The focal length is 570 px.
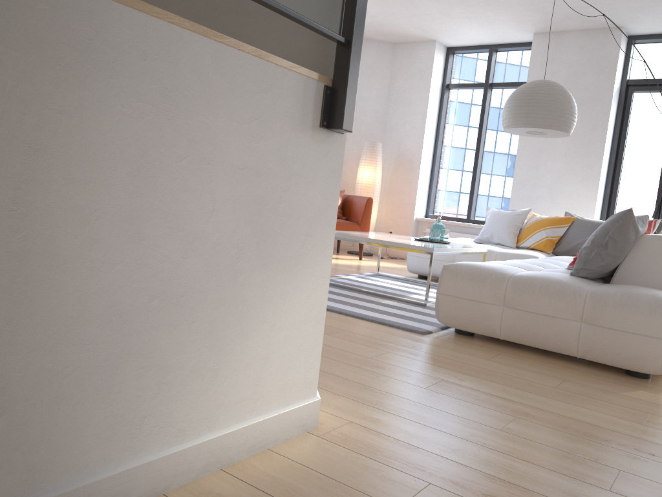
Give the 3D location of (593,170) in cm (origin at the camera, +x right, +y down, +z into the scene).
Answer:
(303, -90, 662)

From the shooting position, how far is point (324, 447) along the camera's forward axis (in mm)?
1665

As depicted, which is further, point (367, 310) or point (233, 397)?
point (367, 310)

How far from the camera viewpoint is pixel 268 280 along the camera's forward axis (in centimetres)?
153

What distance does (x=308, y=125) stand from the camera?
1.58 m

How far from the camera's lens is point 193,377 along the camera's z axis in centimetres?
137

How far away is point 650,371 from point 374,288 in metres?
2.35

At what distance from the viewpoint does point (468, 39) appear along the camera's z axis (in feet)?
24.7

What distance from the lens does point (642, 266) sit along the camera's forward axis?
3246 millimetres

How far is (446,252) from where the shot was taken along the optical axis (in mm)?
4373

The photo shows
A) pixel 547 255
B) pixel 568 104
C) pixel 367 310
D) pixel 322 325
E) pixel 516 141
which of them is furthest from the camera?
pixel 516 141

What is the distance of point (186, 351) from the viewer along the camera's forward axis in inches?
52.5

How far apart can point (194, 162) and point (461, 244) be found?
405cm

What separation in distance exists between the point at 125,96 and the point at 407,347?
2169mm

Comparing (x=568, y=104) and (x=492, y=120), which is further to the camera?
(x=492, y=120)

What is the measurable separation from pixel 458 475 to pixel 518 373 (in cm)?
126

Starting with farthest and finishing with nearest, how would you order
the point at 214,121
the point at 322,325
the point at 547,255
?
the point at 547,255 → the point at 322,325 → the point at 214,121

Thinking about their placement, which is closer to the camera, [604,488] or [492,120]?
[604,488]

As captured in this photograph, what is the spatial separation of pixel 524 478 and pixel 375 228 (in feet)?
22.2

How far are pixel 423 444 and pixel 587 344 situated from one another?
1567mm

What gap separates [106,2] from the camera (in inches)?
41.6

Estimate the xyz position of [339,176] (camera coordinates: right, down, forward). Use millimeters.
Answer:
(24, -215, 1728)

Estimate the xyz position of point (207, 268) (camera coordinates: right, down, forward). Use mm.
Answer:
(-290, 48, 1352)
